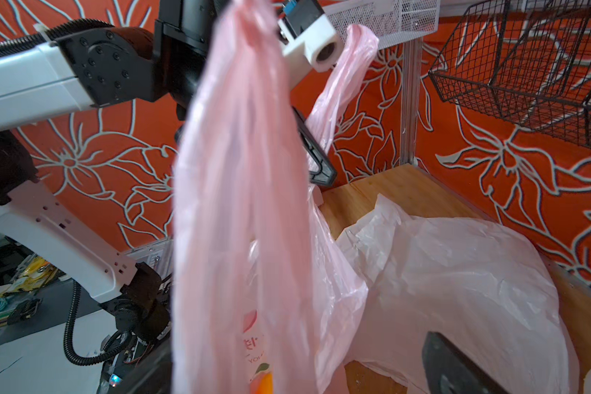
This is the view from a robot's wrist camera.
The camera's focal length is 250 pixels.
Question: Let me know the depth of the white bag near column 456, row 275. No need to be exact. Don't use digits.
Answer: Forty-four centimetres.

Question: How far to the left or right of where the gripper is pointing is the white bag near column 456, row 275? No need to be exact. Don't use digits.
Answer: Twenty-seven centimetres to the right.

